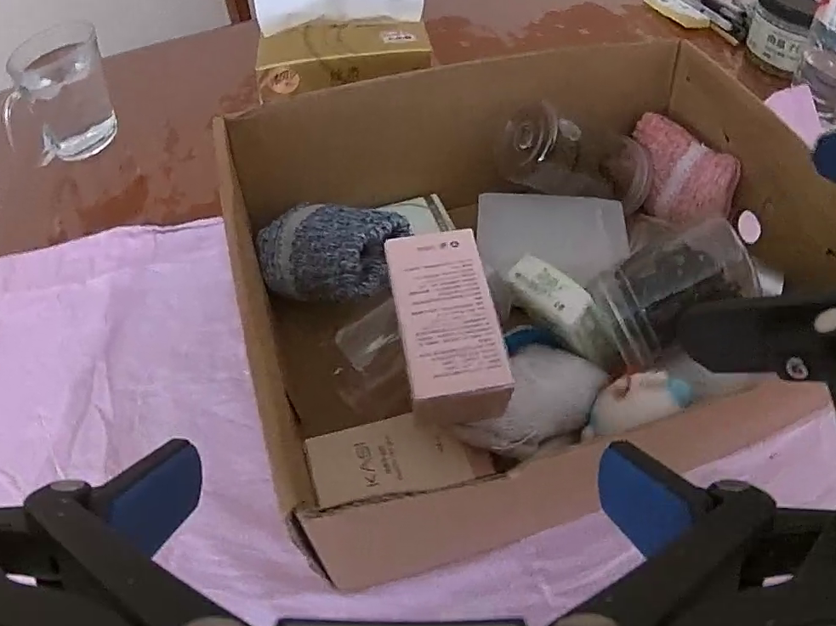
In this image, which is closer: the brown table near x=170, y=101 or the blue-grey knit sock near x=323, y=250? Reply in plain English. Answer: Of the brown table near x=170, y=101 and the blue-grey knit sock near x=323, y=250, the lower depth value goes to the blue-grey knit sock.
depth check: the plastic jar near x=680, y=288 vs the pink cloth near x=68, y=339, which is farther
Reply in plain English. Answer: Comparing the plastic jar near x=680, y=288 with the pink cloth near x=68, y=339, the object at greater depth is the pink cloth.
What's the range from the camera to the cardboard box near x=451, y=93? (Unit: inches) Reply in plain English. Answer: The cardboard box near x=451, y=93 lies at roughly 13.1 inches from the camera.
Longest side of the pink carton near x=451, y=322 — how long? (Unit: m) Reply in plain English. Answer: The physical length of the pink carton near x=451, y=322 comes to roughly 0.082 meters.
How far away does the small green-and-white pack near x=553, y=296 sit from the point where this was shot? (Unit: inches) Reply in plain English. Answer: From the lens, the small green-and-white pack near x=553, y=296 is about 10.8 inches away.
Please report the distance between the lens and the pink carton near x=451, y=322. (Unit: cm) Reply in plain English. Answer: Along the camera's viewing axis, the pink carton near x=451, y=322 is 24.9 centimeters out.
